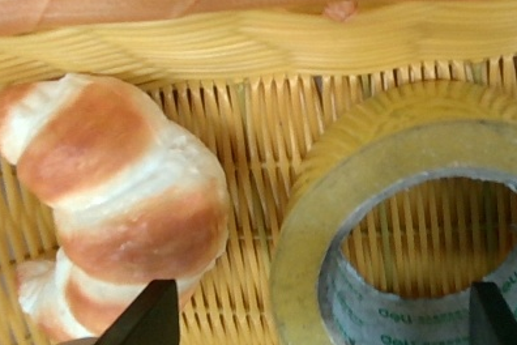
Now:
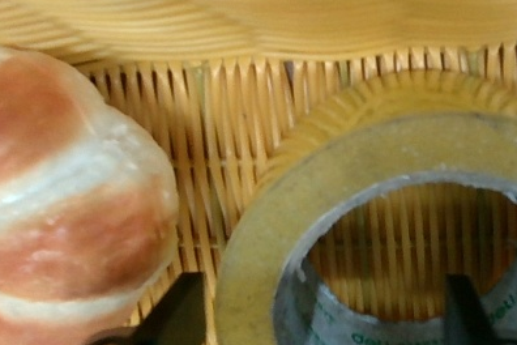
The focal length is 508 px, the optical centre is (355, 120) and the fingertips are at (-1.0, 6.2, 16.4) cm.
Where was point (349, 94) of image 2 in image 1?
[371, 103]
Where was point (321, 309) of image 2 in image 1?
[351, 288]
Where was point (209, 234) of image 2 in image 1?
[251, 227]
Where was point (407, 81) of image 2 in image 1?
[421, 91]
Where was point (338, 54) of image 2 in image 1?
[361, 69]
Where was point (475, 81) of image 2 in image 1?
[479, 88]
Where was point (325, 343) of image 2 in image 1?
[357, 316]
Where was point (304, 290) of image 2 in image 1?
[338, 272]
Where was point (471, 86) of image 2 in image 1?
[476, 93]
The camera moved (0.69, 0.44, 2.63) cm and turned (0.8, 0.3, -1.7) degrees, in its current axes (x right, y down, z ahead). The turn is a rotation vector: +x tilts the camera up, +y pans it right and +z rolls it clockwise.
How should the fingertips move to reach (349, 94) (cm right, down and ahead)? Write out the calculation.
Match in image 1: (371, 103)
Lens distortion: small
With the camera's turn undone = (371, 103) rotated by (-0.8, -0.3, 1.7) degrees = (369, 111)
Parallax in x = 369 - 349 = 20 px
Pixels from centre = 369 - 355 = 14 px
Depth = (focal length · move right - pixels from centre · move ahead) / parallax = (508 · 0.69 - 14 · 2.63) / 20 = (350.52 - 36.82) / 20 = 313.7 / 20 = 15.7 cm
Right of the camera = (x - centre x) · depth / focal length = (349 - 355) · 15.7 / 508 = -0.2 cm
Down from the camera = (y - centre y) · depth / focal length = (94 - 120) · 15.7 / 508 = -0.8 cm
Offset = (right, down, depth) - fingertips = (-0.2, -0.8, 15.7) - (-1.0, 6.2, 16.4) = (0.8, -7.0, -0.7) cm
Between the fingers? no
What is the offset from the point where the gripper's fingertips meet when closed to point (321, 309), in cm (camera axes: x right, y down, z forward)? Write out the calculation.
Match in image 1: (351, 288)
Lens distortion: small
With the camera's turn undone = (351, 288) rotated by (-0.8, -0.3, 1.7) degrees = (343, 296)
Parallax in x = 343 - 321 = 22 px
Pixels from centre = 343 - 355 = -12 px
Depth = (focal length · move right - pixels from centre · move ahead) / parallax = (508 · 0.69 - (-12) · 2.63) / 22 = (350.52 - (-31.56)) / 22 = 382.08 / 22 = 17.4 cm
Right of the camera = (x - centre x) · depth / focal length = (321 - 355) · 17.4 / 508 = -1.2 cm
Down from the camera = (y - centre y) · depth / focal length = (309 - 120) · 17.4 / 508 = 6.5 cm
Offset = (right, down, depth) - fingertips = (-1.2, 6.5, 17.4) - (-1.0, 6.2, 16.4) = (-0.2, 0.3, 1.0) cm
Between the fingers? maybe
